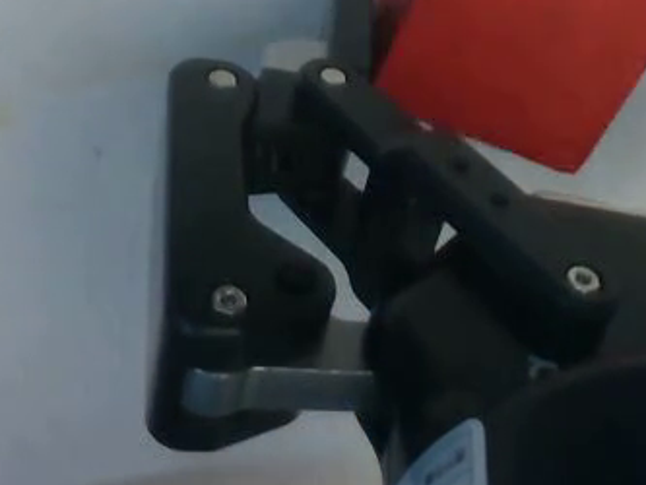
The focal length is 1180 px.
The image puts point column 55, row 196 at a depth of 29.6 cm.
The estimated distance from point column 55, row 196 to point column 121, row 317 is 4.2 cm.
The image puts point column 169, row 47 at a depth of 27.2 cm.
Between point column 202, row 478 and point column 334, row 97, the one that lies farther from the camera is point column 202, row 478.
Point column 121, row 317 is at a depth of 32.1 cm.
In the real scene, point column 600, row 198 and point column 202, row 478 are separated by 14.8 cm, point to point.
